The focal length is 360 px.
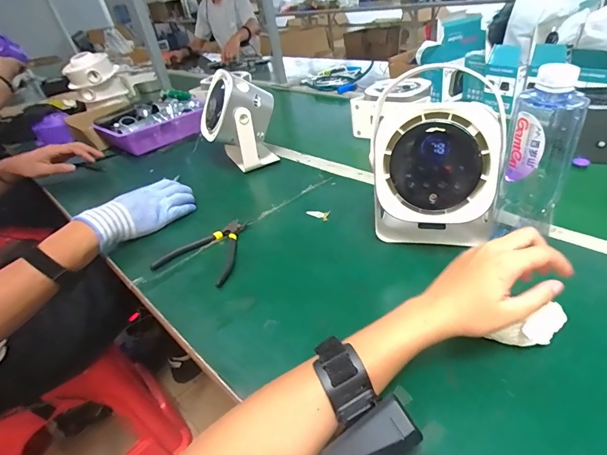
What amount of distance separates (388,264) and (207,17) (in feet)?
7.798

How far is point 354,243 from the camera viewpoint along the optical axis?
1.694ft

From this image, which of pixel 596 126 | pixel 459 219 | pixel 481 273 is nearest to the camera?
pixel 481 273

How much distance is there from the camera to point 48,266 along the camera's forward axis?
597mm

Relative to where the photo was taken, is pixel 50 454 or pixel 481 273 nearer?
pixel 481 273

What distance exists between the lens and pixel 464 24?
2.818 feet

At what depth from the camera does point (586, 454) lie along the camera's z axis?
25.0 cm

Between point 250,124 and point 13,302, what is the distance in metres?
0.458

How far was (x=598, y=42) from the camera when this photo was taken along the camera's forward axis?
2.053 feet

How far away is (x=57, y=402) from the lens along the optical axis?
2.609 ft

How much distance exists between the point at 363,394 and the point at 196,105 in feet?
3.150

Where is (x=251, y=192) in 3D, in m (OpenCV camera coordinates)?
(-0.104, -0.075, 0.763)

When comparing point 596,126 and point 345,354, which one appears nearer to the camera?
point 345,354

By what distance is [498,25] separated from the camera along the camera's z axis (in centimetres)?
78.6

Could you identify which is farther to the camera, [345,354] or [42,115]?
[42,115]

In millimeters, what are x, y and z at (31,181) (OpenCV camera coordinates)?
(-597, -105, 865)

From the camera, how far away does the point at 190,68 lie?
2324 millimetres

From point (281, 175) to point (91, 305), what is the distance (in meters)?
0.443

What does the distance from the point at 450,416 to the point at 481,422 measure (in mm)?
24

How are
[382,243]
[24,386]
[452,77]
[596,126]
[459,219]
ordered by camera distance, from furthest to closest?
[452,77] > [24,386] > [596,126] > [382,243] > [459,219]

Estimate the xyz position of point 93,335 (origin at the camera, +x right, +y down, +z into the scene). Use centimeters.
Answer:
(-42.4, 22.1, 79.2)

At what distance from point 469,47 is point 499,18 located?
0.117 metres

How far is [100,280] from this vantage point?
2.297 ft
